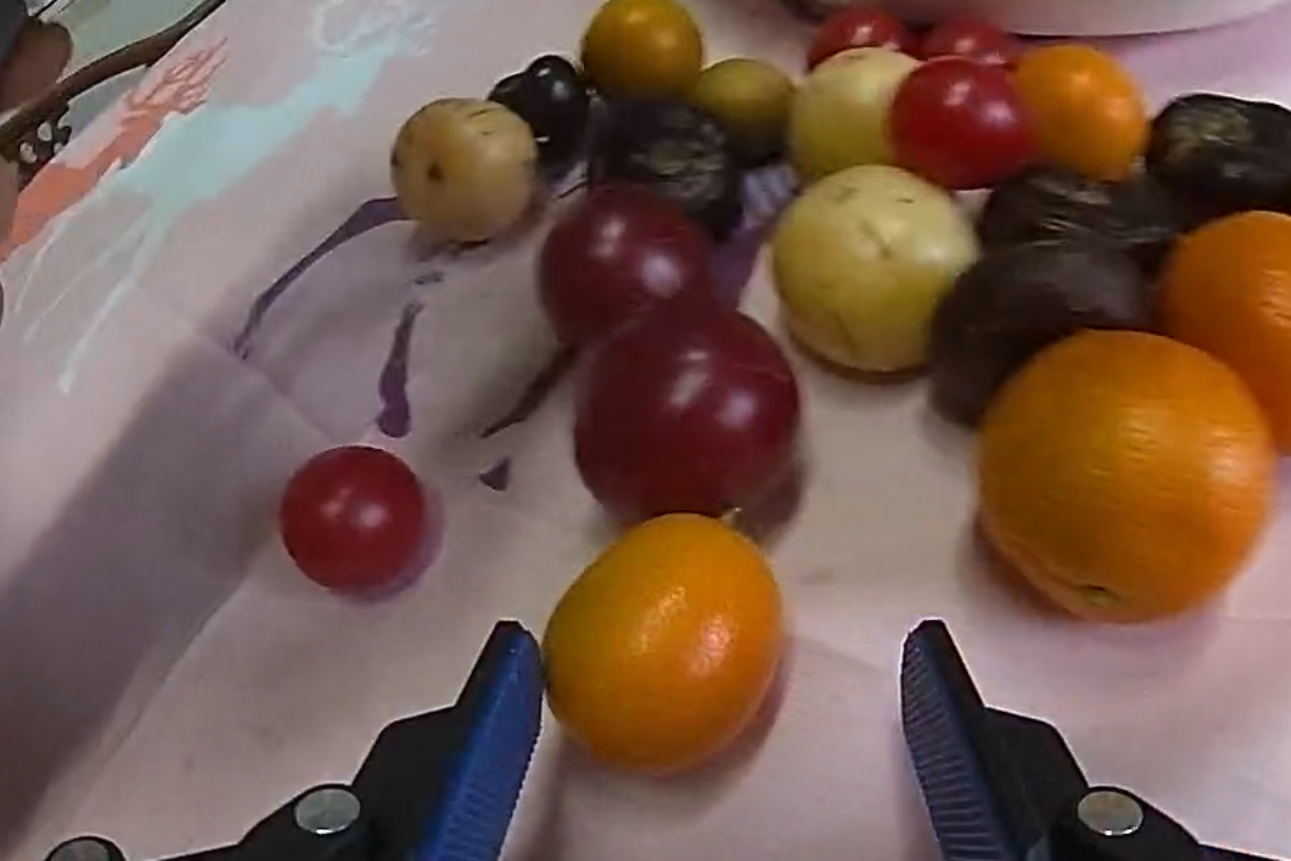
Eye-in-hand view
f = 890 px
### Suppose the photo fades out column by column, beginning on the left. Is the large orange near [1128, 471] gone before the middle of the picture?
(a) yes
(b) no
b

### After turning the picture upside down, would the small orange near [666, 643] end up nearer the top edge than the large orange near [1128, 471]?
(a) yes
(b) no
a

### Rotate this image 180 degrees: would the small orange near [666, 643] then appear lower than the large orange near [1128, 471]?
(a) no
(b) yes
a

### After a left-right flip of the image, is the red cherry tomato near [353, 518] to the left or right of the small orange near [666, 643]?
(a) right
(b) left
a

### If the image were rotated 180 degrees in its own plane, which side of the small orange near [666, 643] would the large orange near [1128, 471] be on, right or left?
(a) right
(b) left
b

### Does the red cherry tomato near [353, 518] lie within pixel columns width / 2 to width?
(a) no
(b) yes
a

